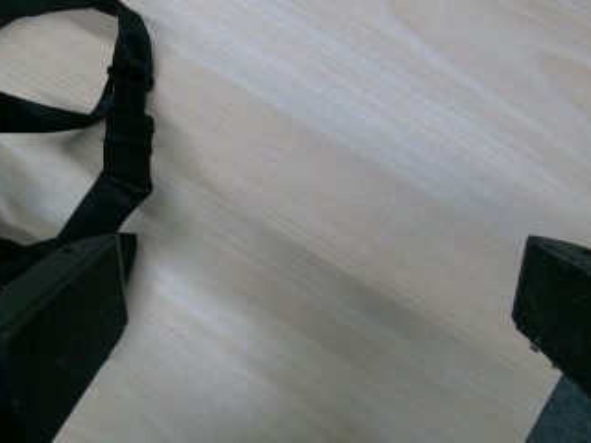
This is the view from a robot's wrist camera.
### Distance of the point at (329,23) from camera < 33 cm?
Yes

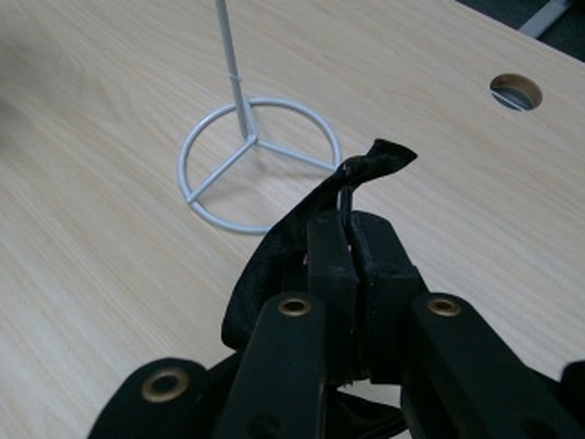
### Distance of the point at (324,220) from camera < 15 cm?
Yes

